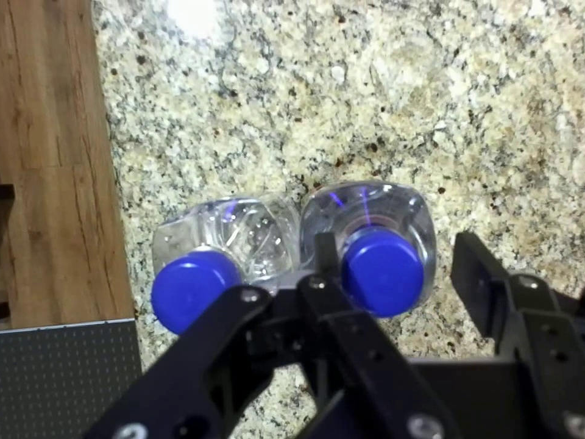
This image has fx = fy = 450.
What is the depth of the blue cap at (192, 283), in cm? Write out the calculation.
True size: about 3.3 cm
Endpoints: (154, 315), (227, 255)
Apparent size = sqrt((227 - 154)^2 + (315 - 255)^2) = 94 px
Depth = focal length * true size / apparent size = 450 * 3.3 / 94 = 15.8 cm
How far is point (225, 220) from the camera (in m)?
0.197
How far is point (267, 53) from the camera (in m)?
0.325
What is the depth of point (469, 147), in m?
0.330
